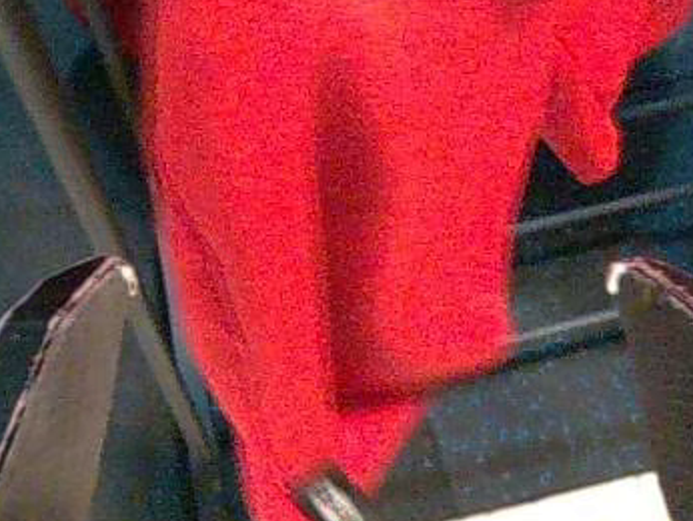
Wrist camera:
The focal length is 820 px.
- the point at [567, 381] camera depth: 81.3 centimeters.
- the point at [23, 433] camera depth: 7.3 centimeters.
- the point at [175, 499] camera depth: 74.9 centimeters.
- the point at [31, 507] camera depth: 7.5 centimeters.
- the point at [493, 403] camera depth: 79.9 centimeters.
